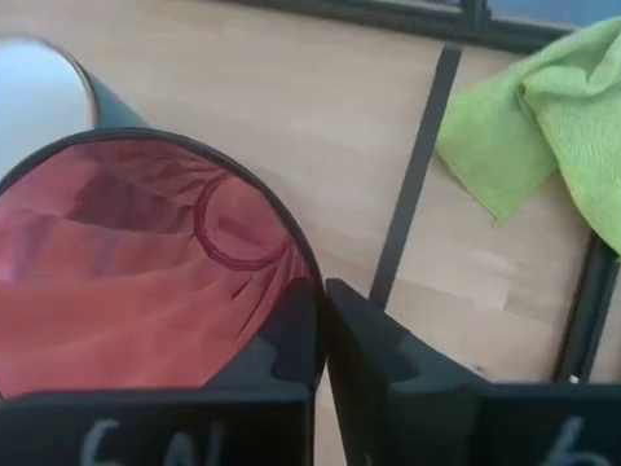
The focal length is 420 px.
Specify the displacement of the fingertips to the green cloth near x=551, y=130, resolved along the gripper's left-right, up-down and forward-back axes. 0.223m to the right, 0.014m up and 0.272m forward.
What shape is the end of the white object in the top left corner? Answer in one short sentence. Its end is round.
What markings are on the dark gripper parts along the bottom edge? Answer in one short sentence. There are blurry, pale marks that look like writing.
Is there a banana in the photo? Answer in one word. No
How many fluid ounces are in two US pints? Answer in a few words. 32 fluid ounces
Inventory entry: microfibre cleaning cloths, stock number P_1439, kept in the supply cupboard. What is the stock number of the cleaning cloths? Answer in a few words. P_1439
